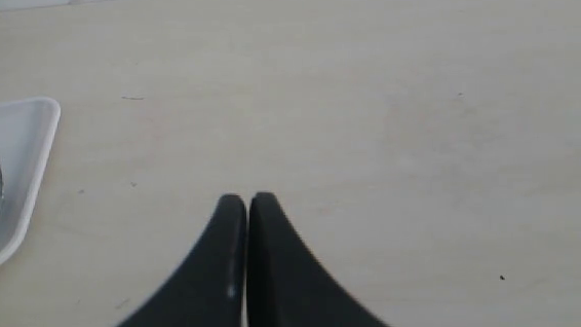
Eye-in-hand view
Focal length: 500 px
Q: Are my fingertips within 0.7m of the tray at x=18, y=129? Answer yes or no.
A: yes
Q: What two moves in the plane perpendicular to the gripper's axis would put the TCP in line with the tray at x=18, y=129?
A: 0.201m left, then 0.113m down
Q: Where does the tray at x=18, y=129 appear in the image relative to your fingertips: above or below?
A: above
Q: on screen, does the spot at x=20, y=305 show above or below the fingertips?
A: below
